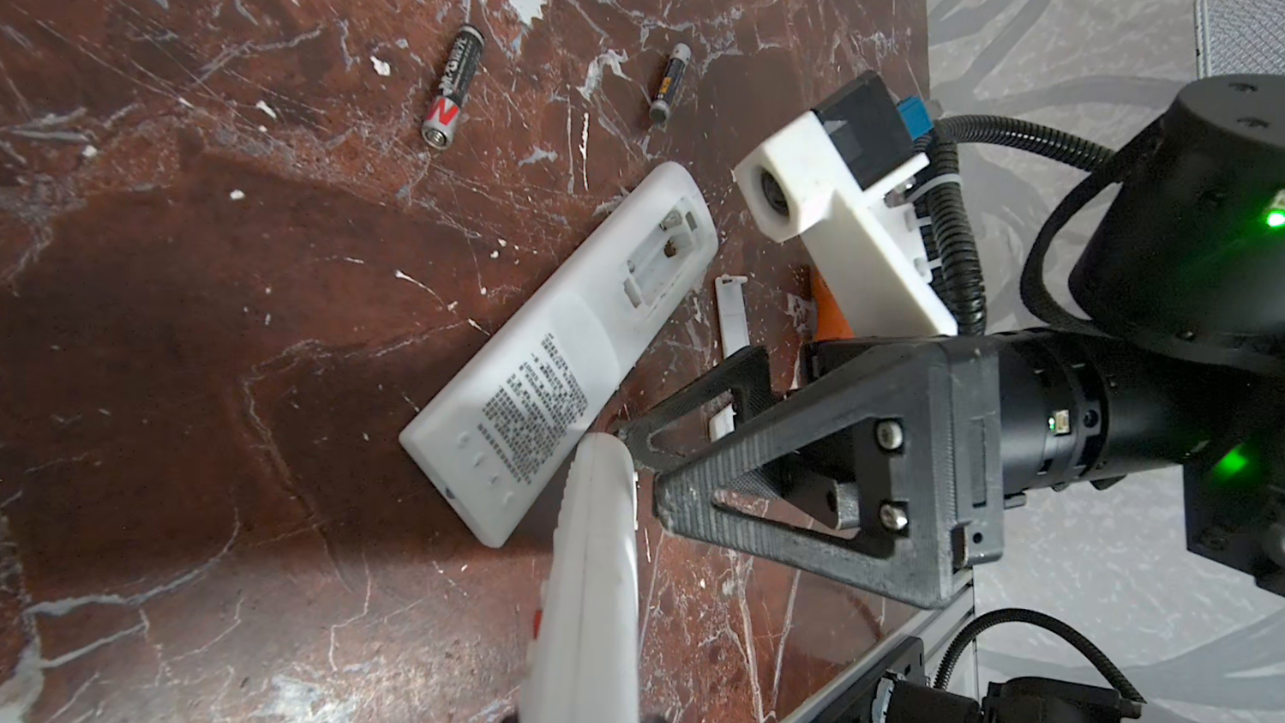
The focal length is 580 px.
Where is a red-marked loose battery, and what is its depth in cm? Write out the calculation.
Pixel: (453, 91)
Opposite edges: (431, 147), (476, 29)
Apparent size = sqrt((476 - 431)**2 + (147 - 29)**2) = 126 px
Actual size ~ 4.4 cm
Depth = focal length * actual size / apparent size = 580 * 4.4 / 126 = 20.3 cm
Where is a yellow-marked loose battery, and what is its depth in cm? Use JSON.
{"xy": [667, 82], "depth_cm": 28.2}
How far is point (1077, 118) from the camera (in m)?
0.593
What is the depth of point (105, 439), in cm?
13.7
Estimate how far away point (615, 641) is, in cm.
9.3
